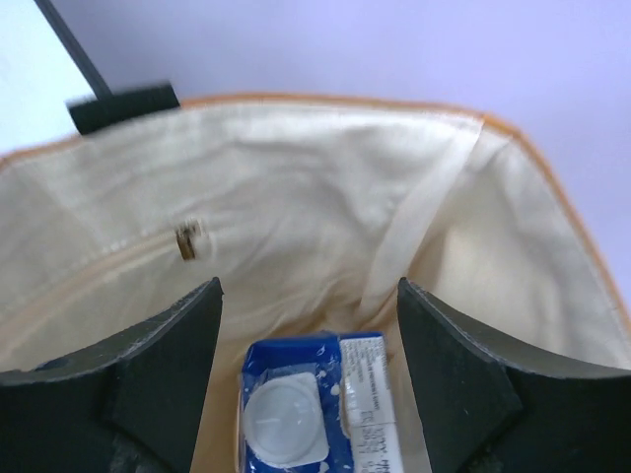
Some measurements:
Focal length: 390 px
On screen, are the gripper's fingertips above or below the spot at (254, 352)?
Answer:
Above
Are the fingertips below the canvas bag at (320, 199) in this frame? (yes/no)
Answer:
Yes
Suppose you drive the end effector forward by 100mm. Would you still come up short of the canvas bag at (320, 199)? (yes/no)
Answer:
No
